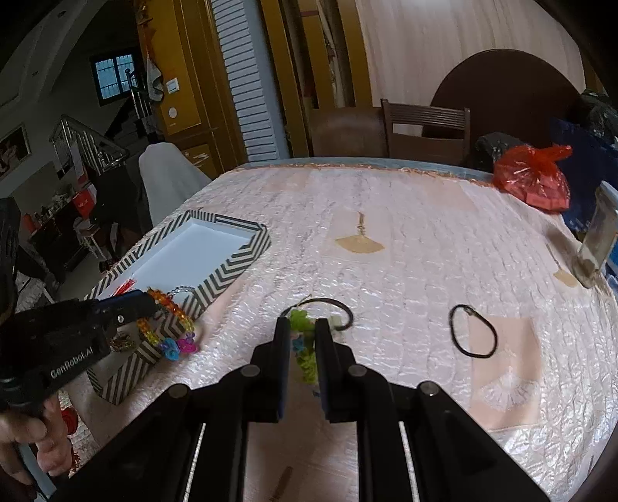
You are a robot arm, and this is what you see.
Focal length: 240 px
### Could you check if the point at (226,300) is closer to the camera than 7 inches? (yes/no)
no

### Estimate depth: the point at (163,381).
21.2 centimeters

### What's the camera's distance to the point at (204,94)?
93.1 centimeters

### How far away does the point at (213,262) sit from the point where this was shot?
35.6 centimeters

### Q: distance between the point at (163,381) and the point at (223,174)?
66.8 centimeters

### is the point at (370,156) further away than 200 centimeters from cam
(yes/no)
no

